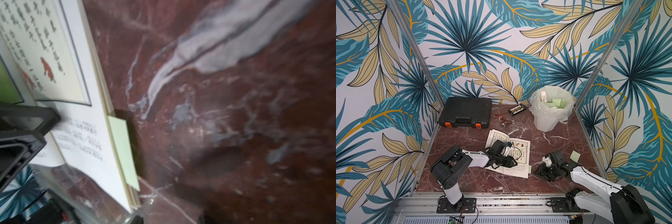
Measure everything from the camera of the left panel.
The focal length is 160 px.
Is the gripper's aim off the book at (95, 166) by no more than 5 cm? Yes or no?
no

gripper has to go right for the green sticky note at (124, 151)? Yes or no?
no

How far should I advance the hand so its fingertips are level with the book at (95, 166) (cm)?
approximately 6.9 cm

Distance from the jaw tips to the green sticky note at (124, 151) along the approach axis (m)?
approximately 0.036 m

